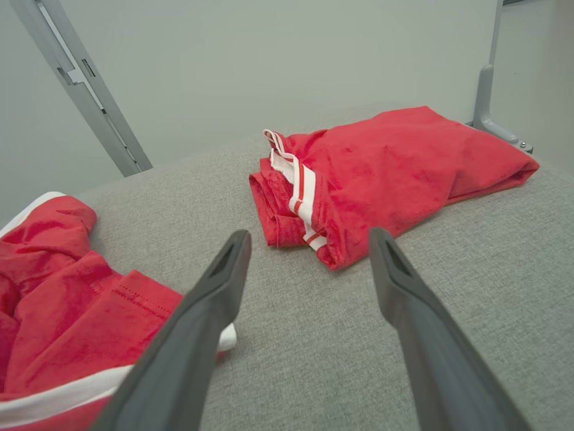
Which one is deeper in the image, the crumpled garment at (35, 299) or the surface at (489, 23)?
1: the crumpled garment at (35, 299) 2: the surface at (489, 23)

2

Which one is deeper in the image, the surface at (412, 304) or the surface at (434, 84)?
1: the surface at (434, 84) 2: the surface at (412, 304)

1

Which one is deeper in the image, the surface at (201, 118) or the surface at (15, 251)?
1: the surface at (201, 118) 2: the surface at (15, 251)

1

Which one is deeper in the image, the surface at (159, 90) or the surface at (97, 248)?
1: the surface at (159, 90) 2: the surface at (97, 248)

1

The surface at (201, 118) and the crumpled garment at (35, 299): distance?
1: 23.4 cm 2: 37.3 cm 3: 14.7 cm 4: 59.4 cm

4

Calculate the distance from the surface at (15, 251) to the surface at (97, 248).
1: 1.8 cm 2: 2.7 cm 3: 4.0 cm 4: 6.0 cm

4

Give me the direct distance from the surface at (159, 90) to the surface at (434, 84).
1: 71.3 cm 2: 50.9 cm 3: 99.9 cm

1

